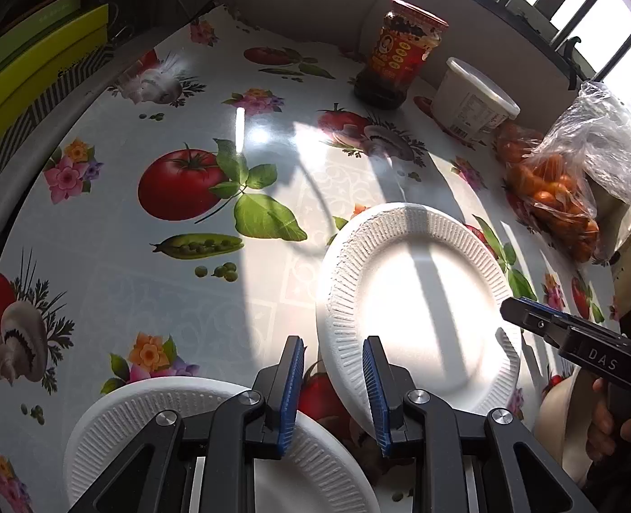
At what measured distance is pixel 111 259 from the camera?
140 millimetres

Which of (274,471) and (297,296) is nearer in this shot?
(274,471)

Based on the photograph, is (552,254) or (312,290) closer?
(312,290)

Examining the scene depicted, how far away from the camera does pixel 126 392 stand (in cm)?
9.6

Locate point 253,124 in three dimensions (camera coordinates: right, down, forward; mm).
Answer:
(-55, -117, 222)

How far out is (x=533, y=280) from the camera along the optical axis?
0.232m

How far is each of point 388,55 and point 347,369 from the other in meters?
0.297

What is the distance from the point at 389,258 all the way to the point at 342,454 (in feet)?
0.408

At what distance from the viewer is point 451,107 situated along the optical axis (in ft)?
0.954

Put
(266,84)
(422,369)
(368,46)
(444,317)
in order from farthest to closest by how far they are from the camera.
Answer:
(368,46) → (266,84) → (444,317) → (422,369)

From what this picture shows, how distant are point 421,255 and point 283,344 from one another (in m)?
0.118

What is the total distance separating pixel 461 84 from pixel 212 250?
331mm

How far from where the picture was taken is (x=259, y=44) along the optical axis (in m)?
0.317

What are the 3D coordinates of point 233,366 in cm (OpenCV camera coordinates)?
(-4.4, 5.7, 13.4)

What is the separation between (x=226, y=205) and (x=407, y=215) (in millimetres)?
126

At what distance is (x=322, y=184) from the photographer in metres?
0.206

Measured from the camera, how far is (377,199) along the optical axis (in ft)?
0.700

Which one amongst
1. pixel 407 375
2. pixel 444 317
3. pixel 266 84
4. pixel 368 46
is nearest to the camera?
pixel 407 375

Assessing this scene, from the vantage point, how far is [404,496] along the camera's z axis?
115mm

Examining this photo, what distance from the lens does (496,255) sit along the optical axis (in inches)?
8.95

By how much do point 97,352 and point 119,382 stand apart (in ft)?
0.072

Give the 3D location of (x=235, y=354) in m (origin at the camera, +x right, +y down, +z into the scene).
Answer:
(-0.043, 0.052, 0.137)
